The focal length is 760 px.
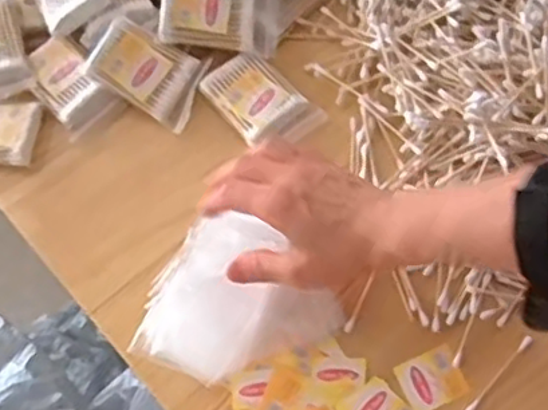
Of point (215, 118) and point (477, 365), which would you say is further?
point (215, 118)

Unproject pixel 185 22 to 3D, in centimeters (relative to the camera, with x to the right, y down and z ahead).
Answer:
(-6.3, -13.4, 60.6)

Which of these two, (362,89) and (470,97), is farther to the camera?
(362,89)

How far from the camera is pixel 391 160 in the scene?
0.561 m

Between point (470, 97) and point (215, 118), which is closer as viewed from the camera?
point (470, 97)

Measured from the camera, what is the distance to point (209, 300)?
1.676 ft

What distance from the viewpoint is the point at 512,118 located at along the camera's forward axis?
20.36 inches

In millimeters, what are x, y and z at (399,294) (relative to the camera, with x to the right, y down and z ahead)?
(87, 62, 520)

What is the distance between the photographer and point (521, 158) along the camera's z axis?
1.724 ft

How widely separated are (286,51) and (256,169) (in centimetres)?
17.3

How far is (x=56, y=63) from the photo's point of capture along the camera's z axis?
0.635 metres

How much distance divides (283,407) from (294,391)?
1.3 cm

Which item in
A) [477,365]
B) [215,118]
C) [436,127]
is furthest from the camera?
[215,118]

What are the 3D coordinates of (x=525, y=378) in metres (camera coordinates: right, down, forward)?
(0.168, 0.115, 0.482)

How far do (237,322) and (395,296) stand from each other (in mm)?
109

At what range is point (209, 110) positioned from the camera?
612mm

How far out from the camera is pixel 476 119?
0.520 m

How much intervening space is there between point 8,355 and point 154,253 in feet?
1.342

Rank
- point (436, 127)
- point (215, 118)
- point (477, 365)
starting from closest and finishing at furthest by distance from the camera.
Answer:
point (477, 365)
point (436, 127)
point (215, 118)

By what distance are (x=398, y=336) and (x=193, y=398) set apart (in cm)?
14.5

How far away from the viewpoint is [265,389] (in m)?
0.513

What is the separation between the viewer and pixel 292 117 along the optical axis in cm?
58.8

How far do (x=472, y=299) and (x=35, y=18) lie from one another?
0.408m
